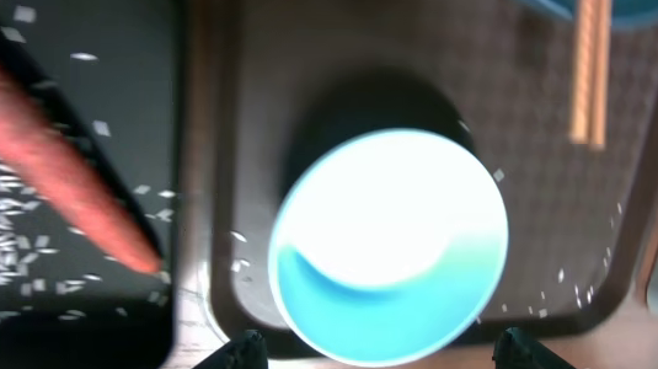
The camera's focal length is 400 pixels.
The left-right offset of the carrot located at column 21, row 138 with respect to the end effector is 0.138 m to the left.
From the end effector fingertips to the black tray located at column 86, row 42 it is 0.180 m.
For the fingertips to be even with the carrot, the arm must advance 0.079 m.
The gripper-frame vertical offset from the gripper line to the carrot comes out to 0.029 m up.
